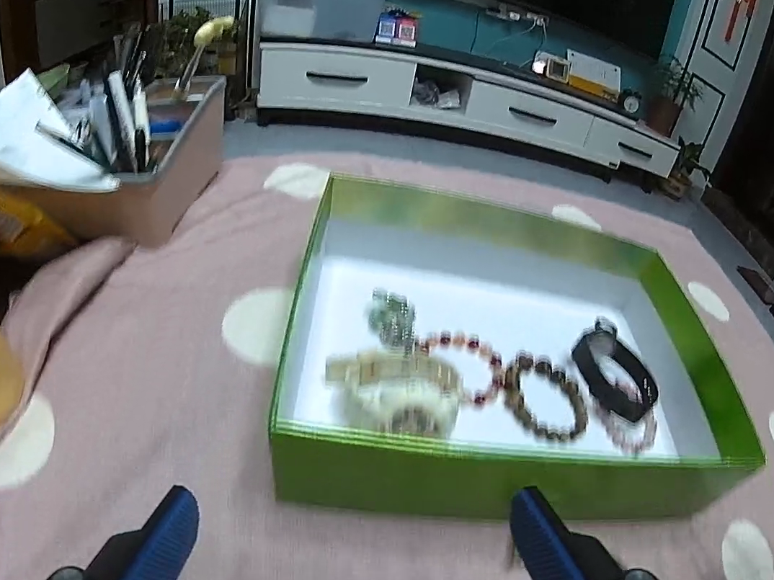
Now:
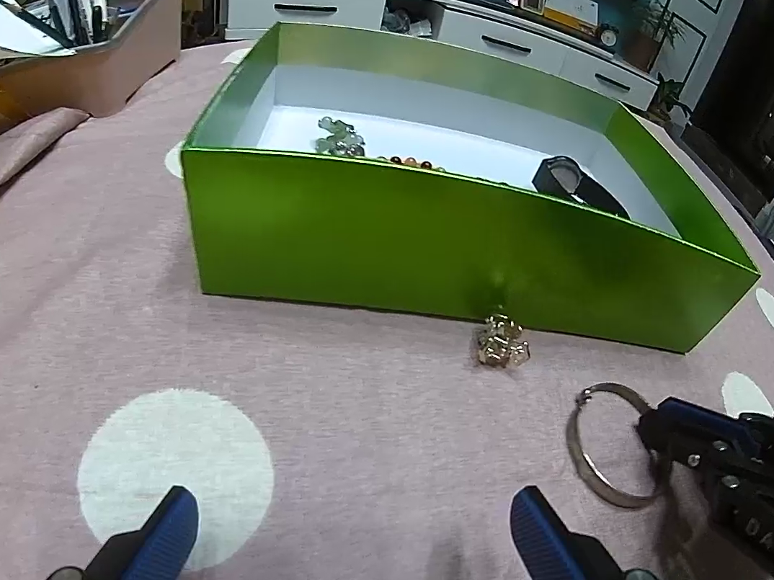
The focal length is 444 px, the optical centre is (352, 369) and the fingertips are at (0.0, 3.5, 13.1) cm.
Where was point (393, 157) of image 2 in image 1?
[443, 338]
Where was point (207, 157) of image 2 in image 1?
[295, 438]
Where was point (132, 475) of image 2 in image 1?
out of view
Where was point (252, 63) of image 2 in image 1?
[312, 256]
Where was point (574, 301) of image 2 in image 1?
[597, 499]
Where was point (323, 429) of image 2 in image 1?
out of view
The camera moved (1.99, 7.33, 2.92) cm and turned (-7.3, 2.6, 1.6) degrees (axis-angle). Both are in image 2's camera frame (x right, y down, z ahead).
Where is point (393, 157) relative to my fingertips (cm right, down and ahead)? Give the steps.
Match in image 1: (443, 338)
Lens distortion: too large to triangulate
Depth by eye ≈ 25.9 cm
Right of the camera ≈ 2.6 cm
Down from the camera ≈ -13.5 cm
From the fingertips = (right, down, depth) - fingertips = (2.6, -13.5, 25.9) - (0.0, 3.5, 13.1) = (2.6, -17.0, 12.8) cm
Between the fingers? no
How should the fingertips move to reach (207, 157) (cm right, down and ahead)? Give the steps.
Match in image 1: (295, 438)
Lens distortion: too large to triangulate
Depth by eye ≈ 12.8 cm
Right of the camera ≈ -4.7 cm
Down from the camera ≈ -7.0 cm
From the fingertips = (right, down, depth) - fingertips = (-4.7, -7.0, 12.8) - (0.0, 3.5, 13.1) = (-4.7, -10.5, -0.3) cm
Between the fingers? no
